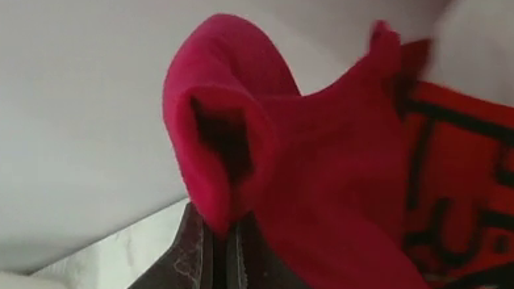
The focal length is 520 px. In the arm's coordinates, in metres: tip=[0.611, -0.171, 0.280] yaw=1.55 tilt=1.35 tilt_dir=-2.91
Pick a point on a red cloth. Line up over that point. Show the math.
Red cloth: at (313, 163)
Going straight down, the gripper lands at: (305, 229)
Error right in the picture: about -0.004 m
Error up in the picture: about 0.027 m
Picture right, in the arm's axes = (cos(yaw), sin(yaw)) = (cos(1.55), sin(1.55)) = (0.021, 1.000)
Picture up, in the arm's axes = (-sin(yaw), cos(yaw)) = (-1.000, 0.021)
Move = error right * picture right + error up * picture up = -0.004 * (0.021, 1.000) + 0.027 * (-1.000, 0.021) = (-0.027, -0.003) m
Target = tip + move = (0.611, -0.171) + (-0.027, -0.003) = (0.584, -0.174) m
Length of the move = sqrt((-0.027)^2 + (-0.003)^2) = 0.027 m
Already lined up (within 0.02 m)? 0.027 >= 0.02, so no
